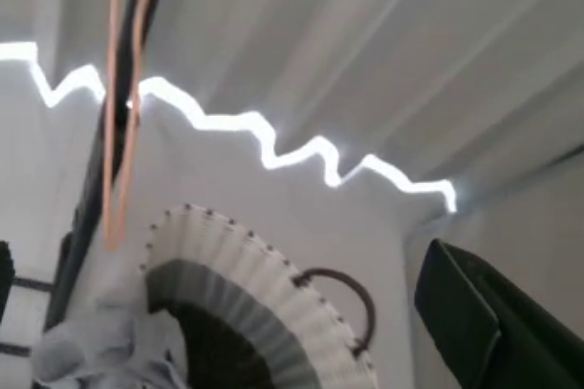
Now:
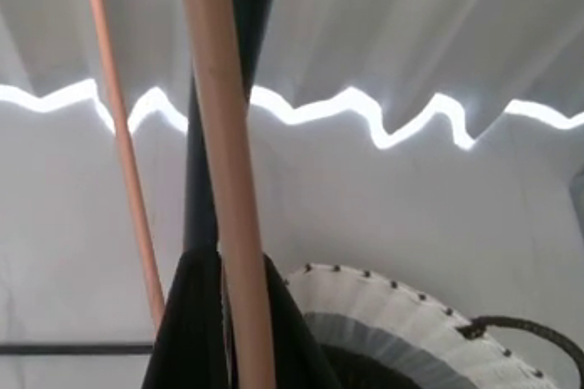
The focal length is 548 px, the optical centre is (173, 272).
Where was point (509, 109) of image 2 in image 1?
[367, 162]
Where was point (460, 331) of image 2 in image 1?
[293, 281]
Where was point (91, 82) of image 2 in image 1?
[33, 45]
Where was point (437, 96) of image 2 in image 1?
[318, 137]
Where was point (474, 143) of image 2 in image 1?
[339, 184]
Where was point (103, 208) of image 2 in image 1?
[17, 155]
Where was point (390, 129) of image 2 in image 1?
[277, 153]
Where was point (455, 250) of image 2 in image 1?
[309, 264]
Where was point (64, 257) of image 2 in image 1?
out of view
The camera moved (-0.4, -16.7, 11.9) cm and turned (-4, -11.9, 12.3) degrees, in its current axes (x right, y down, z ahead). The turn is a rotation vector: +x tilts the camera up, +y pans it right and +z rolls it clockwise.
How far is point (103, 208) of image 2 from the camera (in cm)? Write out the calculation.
In image 1: (17, 155)
Lens distortion: small
Corrected for the turn = (17, 155) rotated by (4, 11.9, -12.3) degrees = (108, 143)
Shift in y = 143 − 208 = -65 px
Pixels from centre = 143 − 272 = -129 px
Depth = (focal length × move down − pixels from centre × move ahead) ÷ shift = (548 × (-16.7) − (-129) × 11.9) ÷ (-65) = (-9151.6 − (-1535.1)) ÷ (-65) = -7616.5 ÷ (-65) = 117.2 cm
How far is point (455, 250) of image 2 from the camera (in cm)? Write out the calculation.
In image 1: (309, 264)
Lens distortion: small
Corrected for the turn = (309, 264) rotated by (4, 11.9, -12.3) degrees = (429, 180)
Shift in y = 180 − 250 = -70 px
Pixels from centre = 180 − 272 = -92 px
Depth = (focal length × move down − pixels from centre × move ahead) ÷ shift = (548 × (-16.7) − (-92) × 11.9) ÷ (-70) = (-9151.6 − (-1094.8)) ÷ (-70) = -8056.8 ÷ (-70) = 115.1 cm
